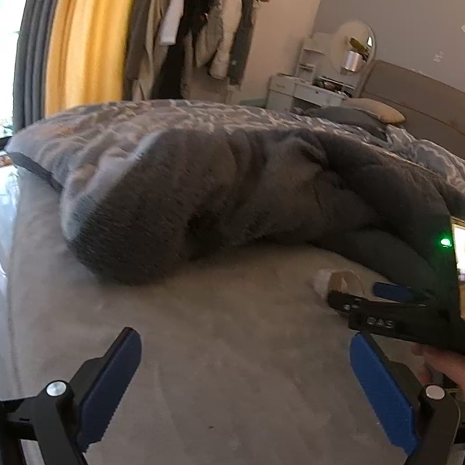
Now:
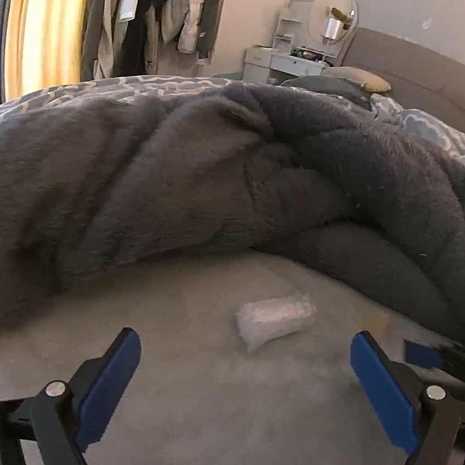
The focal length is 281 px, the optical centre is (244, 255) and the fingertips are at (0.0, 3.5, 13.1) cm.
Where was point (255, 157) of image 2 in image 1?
[318, 180]
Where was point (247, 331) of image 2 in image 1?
[320, 287]
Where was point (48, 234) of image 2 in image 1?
[212, 212]
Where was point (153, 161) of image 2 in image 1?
[275, 176]
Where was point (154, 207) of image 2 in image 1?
[279, 203]
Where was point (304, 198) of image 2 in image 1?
[349, 210]
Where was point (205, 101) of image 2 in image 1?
[292, 141]
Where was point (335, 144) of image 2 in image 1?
[370, 175]
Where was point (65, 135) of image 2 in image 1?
[221, 151]
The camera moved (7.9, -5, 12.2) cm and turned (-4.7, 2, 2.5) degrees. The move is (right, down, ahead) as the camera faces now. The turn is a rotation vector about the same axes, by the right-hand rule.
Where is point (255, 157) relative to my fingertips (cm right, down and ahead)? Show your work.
Match in image 1: (318, 180)
Lens distortion: too large to triangulate
Depth by eye ≈ 25.5 cm
Right of the camera ≈ 1.1 cm
Down from the camera ≈ -9.3 cm
Offset = (right, down, depth) − fingertips = (1.1, -9.3, 25.5) − (0.0, 3.5, 13.1) = (1.1, -12.8, 12.4) cm
Between the fingers? no
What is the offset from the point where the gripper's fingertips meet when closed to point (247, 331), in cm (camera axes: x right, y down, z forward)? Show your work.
Match in image 1: (320, 287)
Lens distortion: small
With the camera's turn undone = (320, 287) rotated by (4.7, -2, -2.5) degrees = (310, 261)
Disparity in y = 261 − 331 = -70 px
Pixels from centre = 261 − 255 = 6 px
Depth = (focal length × move down − pixels from centre × move ahead) ÷ disparity = (281 × (-5) − 6 × 12.2) ÷ (-70) = (-1405 − 73.2) ÷ (-70) = -1478.2 ÷ (-70) = 21.1 cm
Right of the camera = (x − centre x) × depth ÷ focal length = (247 − 244) × 21.1 ÷ 281 = 0.2 cm
Down from the camera = (y − centre y) × depth ÷ focal length = (331 − 255) × 21.1 ÷ 281 = 5.7 cm
Offset = (right, down, depth) − fingertips = (0.2, 5.7, 21.1) − (0.0, 3.5, 13.1) = (0.2, 2.2, 8.0) cm
Between the fingers? no
